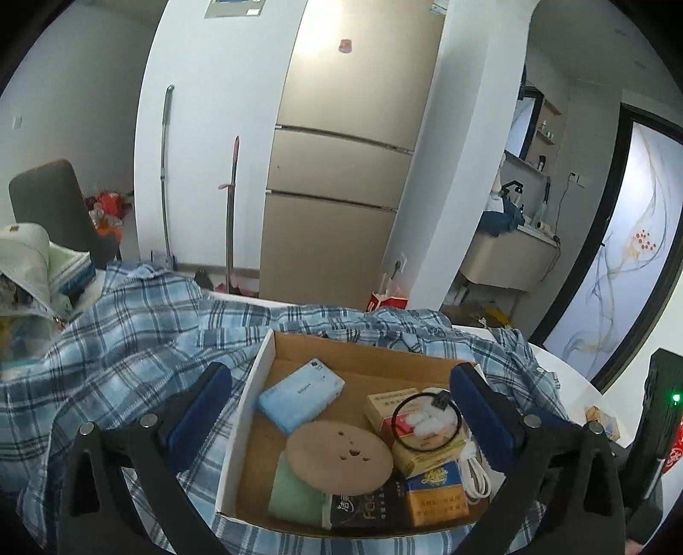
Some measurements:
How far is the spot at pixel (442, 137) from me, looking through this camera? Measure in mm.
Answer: 1109 millimetres
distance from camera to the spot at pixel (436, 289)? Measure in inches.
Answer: 54.7 inches
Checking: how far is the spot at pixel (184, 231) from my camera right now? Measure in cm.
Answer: 140.0 centimetres
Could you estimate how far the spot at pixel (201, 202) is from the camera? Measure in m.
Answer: 1.320 metres
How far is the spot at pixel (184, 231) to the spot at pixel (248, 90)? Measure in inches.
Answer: 36.4 inches
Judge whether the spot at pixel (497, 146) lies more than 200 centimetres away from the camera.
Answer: nope
